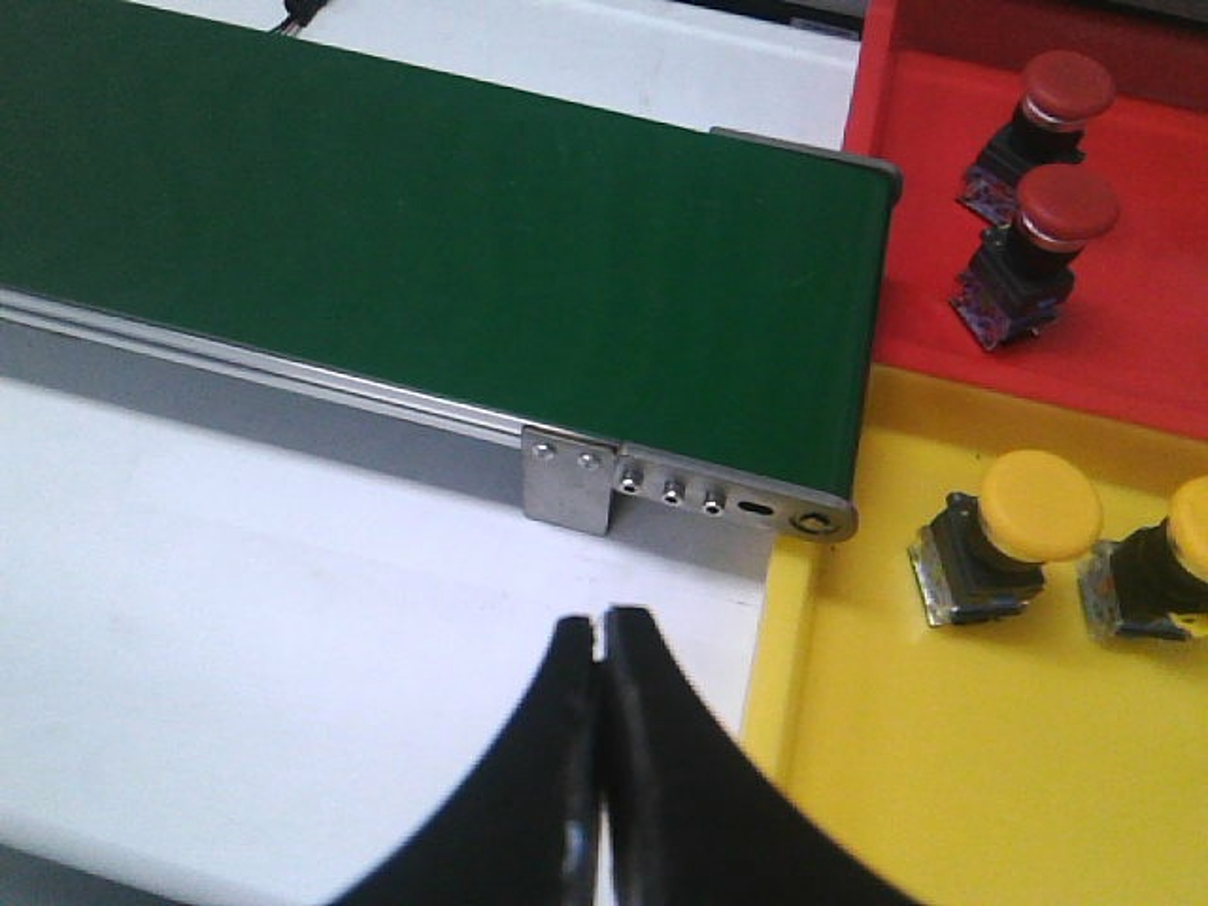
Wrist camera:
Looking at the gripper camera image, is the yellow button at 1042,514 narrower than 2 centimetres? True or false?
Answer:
False
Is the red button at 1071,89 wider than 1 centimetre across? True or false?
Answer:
True
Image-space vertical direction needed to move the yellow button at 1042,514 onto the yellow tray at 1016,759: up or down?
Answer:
Down
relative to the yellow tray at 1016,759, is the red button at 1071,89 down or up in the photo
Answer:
Up
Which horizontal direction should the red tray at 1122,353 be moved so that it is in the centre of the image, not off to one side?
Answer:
Left
